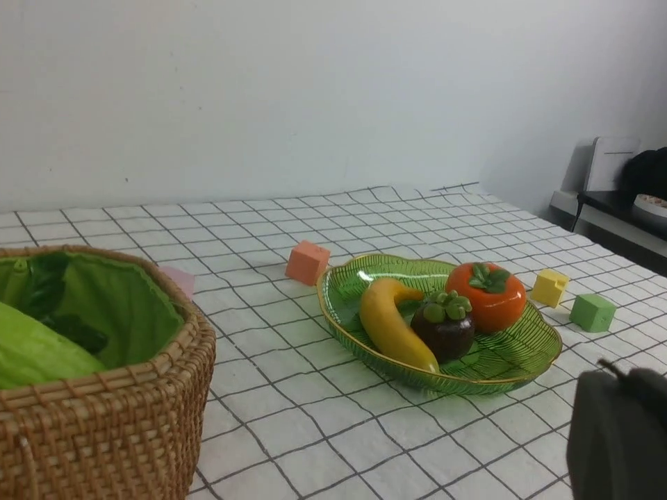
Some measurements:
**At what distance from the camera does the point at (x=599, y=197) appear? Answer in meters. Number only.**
1.319

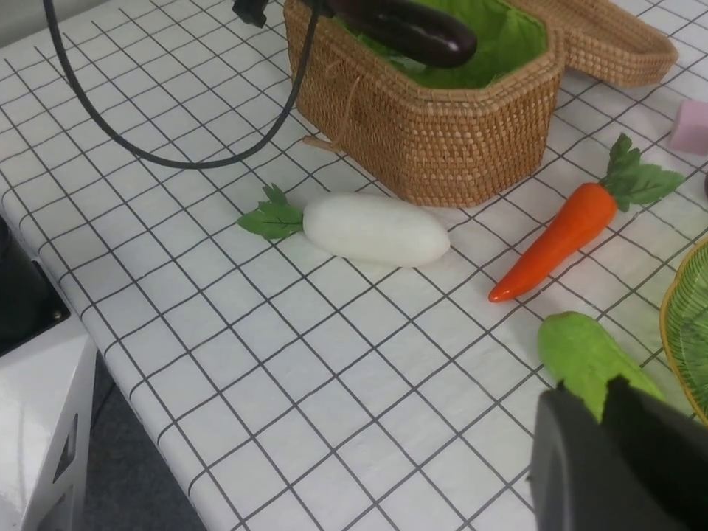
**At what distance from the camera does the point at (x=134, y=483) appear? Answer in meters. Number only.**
1.226

